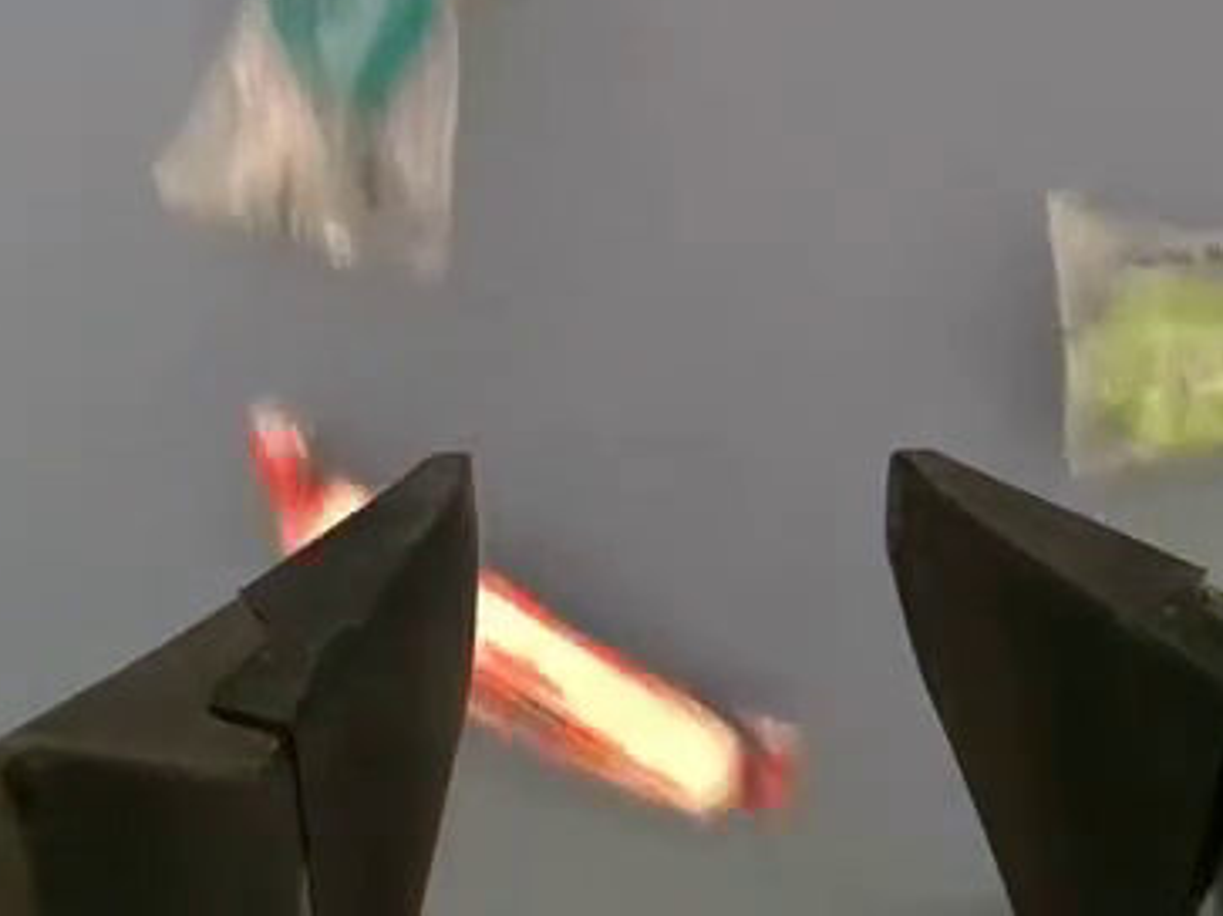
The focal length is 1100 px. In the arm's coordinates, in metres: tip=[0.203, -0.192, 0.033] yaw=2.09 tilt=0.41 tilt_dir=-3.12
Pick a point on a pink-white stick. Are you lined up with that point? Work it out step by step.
Pink-white stick: pixel (520, 681)
Spot straight below the gripper: (594, 465)
Gap right in the image: about -0.011 m
Gap up in the image: about -0.026 m
Image right, in the arm's axes = (cos(yaw), sin(yaw)) = (cos(2.09), sin(2.09)) = (-0.496, 0.868)
Image up, in the arm's axes = (-sin(yaw), cos(yaw)) = (-0.868, -0.496)
Move = gap right * image right + gap up * image up = -0.011 * (-0.496, 0.868) + (-0.026) * (-0.868, -0.496) = (0.028, 0.003) m
Target = tip + move = (0.203, -0.192) + (0.028, 0.003) = (0.231, -0.189) m
Distance to move = sqrt(0.028^2 + 0.003^2) = 0.028 m
Lined up (within 0.02 m)? 0.028 >= 0.02, so no
